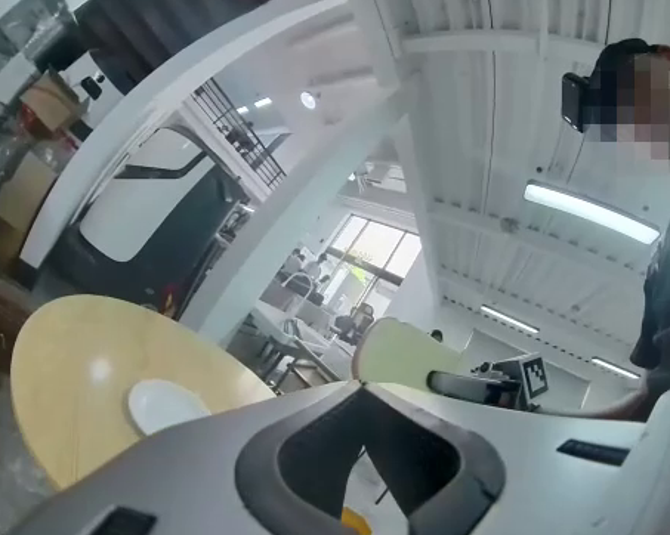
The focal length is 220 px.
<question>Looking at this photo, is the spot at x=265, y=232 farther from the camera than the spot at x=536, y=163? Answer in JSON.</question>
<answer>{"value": false}</answer>
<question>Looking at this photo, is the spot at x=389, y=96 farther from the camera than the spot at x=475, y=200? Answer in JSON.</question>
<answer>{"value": false}</answer>
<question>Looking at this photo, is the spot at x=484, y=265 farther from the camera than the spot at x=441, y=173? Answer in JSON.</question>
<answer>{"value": true}</answer>
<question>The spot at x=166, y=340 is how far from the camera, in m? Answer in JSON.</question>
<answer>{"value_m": 0.48}</answer>
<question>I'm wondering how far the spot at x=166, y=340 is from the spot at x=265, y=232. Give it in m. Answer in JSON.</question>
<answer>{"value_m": 0.72}</answer>
